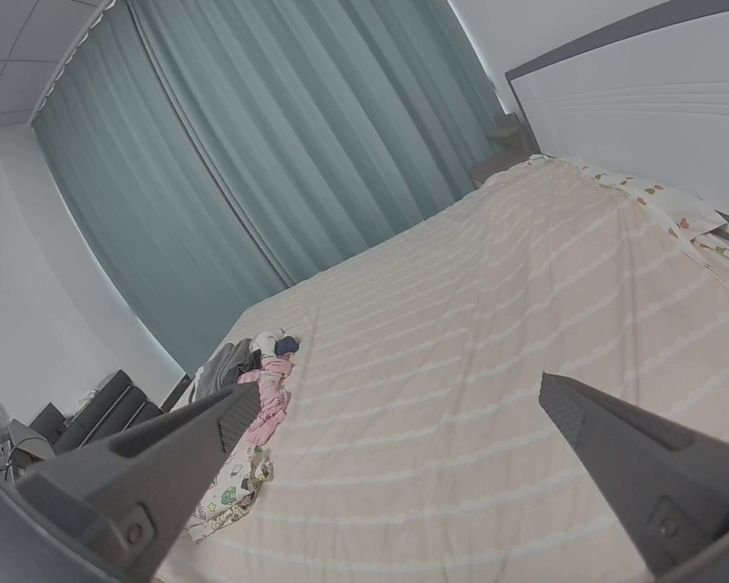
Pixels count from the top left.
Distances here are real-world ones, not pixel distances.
Prompt: What distance is there between the spot at pixel [122, 226] and the spot at pixel [164, 218]?
Response: Just about 0.49 meters.

Prompt: What distance is the spot at pixel [555, 228] from the camera at?
Response: Approximately 0.59 meters.

Prompt: Is the spot at pixel [596, 72] or the spot at pixel [164, 218] the nearer one?
Response: The spot at pixel [596, 72] sits closer.

Prompt: Estimate how far from the lens the spot at pixel [122, 226] is.
Response: I'd estimate 2.03 meters.

Prompt: How far into the scene is the spot at pixel [382, 157], counting from the camera?
Response: Somewhere near 1.59 meters.

Prompt: How far does the spot at pixel [408, 62] lie from the point of view of this shot?
Response: 1.34 meters, roughly.

Prompt: depth of the spot at pixel [605, 363]
Response: Maybe 0.38 meters.

Prompt: Could you tell me how far apart the spot at pixel [596, 72] and the spot at pixel [605, 363] really are?
Response: It comes to 0.72 meters.

